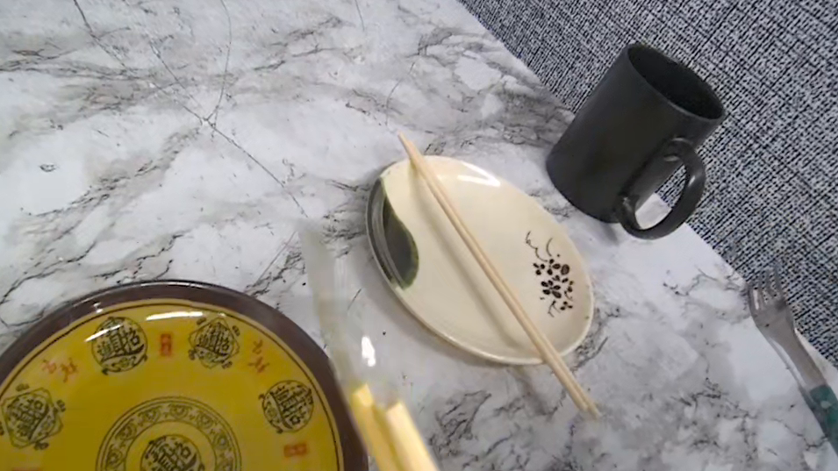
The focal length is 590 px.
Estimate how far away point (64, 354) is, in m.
0.232
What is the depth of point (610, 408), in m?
0.328
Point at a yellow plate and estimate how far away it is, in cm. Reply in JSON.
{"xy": [158, 452], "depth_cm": 22.6}
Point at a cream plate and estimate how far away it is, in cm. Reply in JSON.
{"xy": [439, 283], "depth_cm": 33.0}
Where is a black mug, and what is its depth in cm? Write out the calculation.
Location: (644, 123)
Edges: (582, 104), (704, 185)
Size in the image = √((704 - 582)² + (185 - 104)²) = 146 px
Physical size ≈ 9.5 cm
Depth = focal length · physical size / size in the image = 590 · 9.5 / 146 = 38.4 cm
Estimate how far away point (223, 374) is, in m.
0.254
